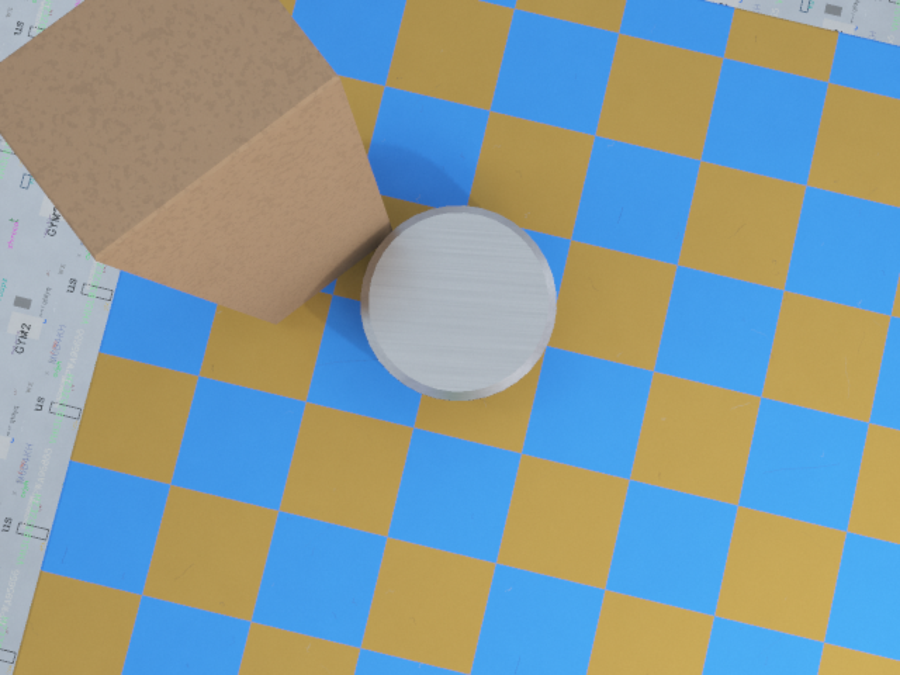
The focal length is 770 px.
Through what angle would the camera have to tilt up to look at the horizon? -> 87°
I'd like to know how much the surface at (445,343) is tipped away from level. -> 0°
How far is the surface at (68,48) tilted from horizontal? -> 0°
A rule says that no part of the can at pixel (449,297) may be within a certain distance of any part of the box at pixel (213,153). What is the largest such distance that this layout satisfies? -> 0.4 centimeters
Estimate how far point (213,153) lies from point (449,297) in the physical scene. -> 16.4 centimeters
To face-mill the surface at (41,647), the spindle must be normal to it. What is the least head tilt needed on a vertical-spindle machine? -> 0°
